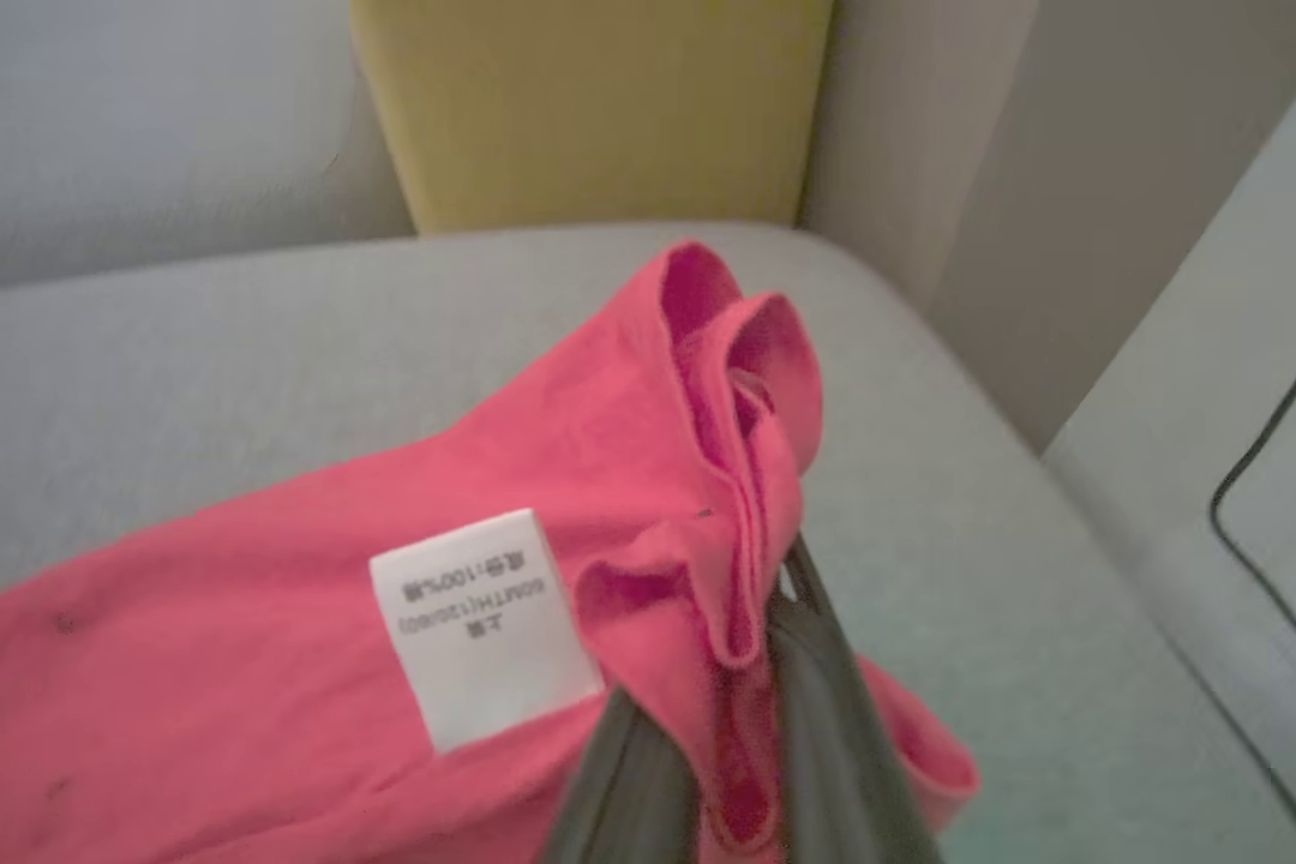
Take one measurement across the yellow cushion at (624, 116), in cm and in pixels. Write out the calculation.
Physical size ≈ 29.8 cm
Edge pixels: (379, 116), (811, 116)
Size in the image = 811 - 379 = 432 px
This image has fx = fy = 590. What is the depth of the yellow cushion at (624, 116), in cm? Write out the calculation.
Depth = focal length * physical size / size in the image = 590 * 29.8 / 432 = 40.7 cm
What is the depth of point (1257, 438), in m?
0.438
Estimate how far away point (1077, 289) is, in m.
0.436
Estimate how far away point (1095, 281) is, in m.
0.436
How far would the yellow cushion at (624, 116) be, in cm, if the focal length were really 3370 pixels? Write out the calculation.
Depth = focal length * physical size / size in the image = 3370 * 29.8 / 432 = 232.5 cm
